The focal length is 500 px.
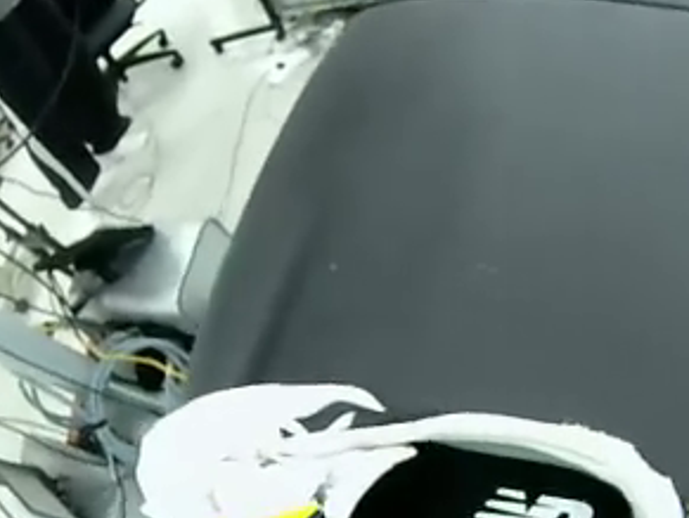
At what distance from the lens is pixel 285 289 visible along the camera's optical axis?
34.7cm

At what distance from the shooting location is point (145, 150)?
192.6cm

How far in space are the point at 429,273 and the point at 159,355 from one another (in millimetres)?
941

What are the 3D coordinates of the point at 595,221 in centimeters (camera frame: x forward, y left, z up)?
(28.6, -15.4, 2.7)

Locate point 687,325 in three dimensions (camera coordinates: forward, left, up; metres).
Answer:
(0.234, -0.192, -0.034)

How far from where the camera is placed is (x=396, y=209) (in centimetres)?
34.4

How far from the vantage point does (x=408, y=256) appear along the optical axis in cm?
32.2

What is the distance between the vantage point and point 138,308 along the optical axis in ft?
3.438

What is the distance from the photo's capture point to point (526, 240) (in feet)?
0.976

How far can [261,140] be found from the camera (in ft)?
5.422

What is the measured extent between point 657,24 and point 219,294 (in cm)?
43.5

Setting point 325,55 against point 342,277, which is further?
point 325,55

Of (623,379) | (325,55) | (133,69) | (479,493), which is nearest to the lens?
(479,493)

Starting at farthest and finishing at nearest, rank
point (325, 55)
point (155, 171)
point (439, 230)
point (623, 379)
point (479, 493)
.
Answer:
point (155, 171)
point (325, 55)
point (439, 230)
point (623, 379)
point (479, 493)

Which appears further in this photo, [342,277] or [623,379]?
[342,277]

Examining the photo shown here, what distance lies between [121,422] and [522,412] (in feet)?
3.235

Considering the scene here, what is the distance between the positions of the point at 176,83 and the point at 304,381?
2.147m

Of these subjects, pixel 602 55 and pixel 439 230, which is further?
pixel 602 55

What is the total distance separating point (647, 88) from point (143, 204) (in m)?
1.731

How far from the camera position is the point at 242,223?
0.394m

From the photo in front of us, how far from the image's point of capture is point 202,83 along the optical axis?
201.2 centimetres

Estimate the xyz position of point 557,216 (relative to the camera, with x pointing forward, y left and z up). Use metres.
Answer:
(0.298, -0.133, 0.030)

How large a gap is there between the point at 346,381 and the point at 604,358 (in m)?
0.152
